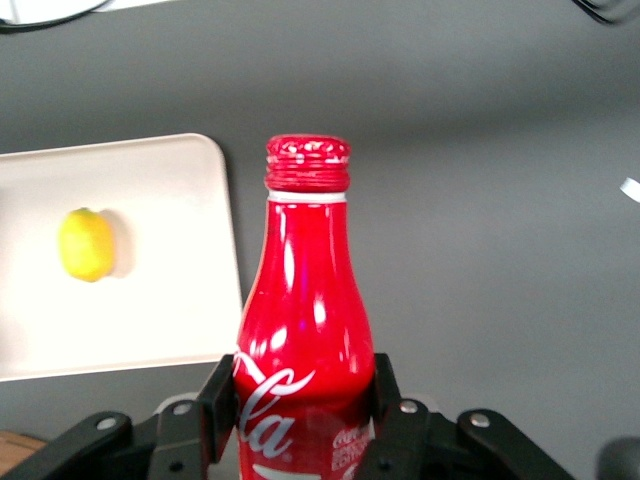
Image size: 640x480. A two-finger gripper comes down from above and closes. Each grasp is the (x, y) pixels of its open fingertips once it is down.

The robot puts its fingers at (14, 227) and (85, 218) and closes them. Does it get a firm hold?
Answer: No

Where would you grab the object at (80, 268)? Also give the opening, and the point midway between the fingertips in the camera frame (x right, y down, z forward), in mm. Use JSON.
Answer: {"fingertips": [[55, 250], [125, 243]], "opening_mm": 80, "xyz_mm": [-260, 7, 425]}

